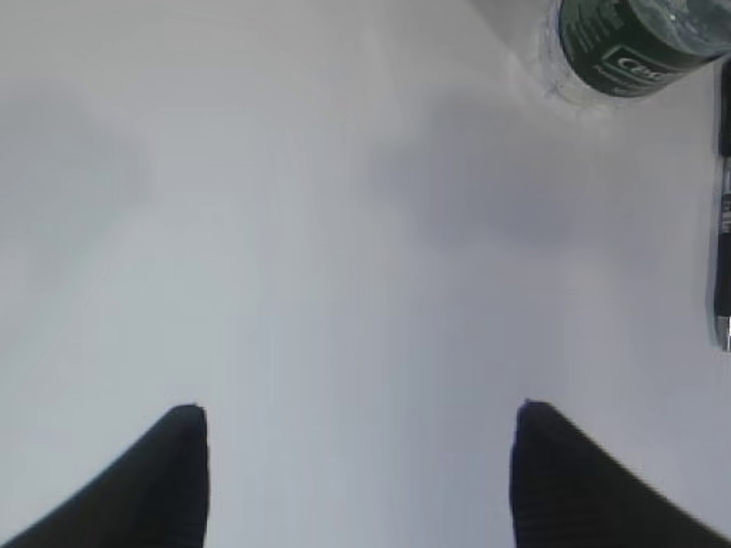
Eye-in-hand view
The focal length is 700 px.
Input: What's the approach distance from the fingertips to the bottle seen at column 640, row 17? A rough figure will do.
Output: 158mm
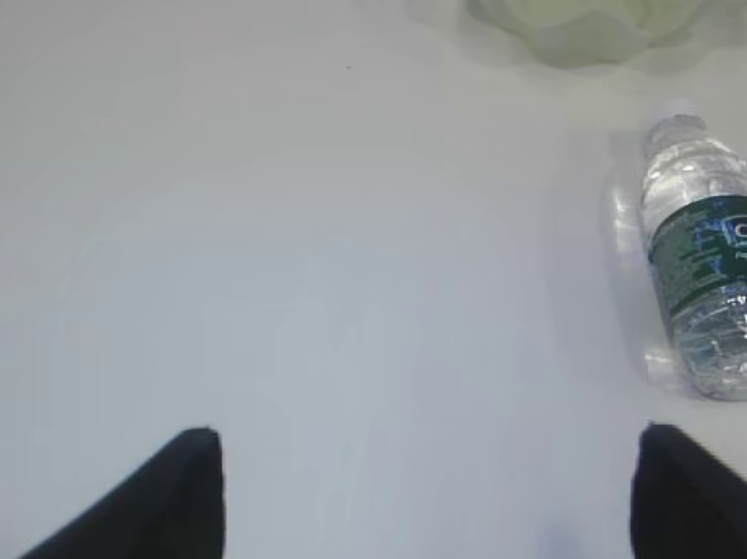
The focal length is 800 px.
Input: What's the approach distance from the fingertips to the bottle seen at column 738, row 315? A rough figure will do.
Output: 221mm
